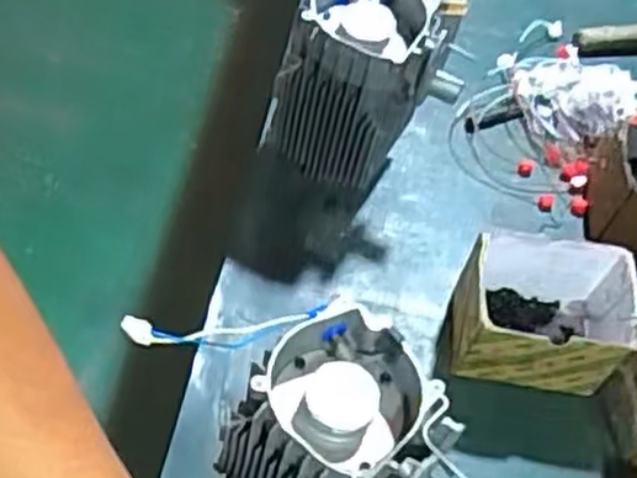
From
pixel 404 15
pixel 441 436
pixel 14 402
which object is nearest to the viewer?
pixel 14 402

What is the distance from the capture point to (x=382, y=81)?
837 millimetres

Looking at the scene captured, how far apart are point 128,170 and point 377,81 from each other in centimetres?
112.6

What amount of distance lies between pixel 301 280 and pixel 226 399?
15.4 centimetres

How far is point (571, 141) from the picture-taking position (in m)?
1.05

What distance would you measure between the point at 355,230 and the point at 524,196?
0.679 ft

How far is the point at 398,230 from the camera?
0.95 m

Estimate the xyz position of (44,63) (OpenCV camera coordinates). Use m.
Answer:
(-0.607, -0.387, 1.938)

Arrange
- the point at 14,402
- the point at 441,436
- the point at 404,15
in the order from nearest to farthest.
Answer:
the point at 14,402 → the point at 441,436 → the point at 404,15

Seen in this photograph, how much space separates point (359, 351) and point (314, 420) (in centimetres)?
7.1

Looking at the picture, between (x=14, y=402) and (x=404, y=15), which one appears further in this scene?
(x=404, y=15)

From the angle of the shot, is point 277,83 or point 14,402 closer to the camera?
point 14,402

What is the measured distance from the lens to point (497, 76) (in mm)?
1101

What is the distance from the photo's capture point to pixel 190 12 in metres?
2.16

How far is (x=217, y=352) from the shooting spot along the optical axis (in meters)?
0.84

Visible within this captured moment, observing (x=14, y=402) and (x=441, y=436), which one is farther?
(x=441, y=436)

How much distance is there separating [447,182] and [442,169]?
2.0 cm

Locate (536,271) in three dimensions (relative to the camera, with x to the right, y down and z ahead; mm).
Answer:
(210, 34, 889)

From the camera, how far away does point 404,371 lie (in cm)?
63.9

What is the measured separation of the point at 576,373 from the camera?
2.727ft

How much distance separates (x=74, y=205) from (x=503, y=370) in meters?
1.22

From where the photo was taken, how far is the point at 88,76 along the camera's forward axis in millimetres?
1917

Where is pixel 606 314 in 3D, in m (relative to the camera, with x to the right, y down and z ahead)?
(0.274, 0.075, 0.879)
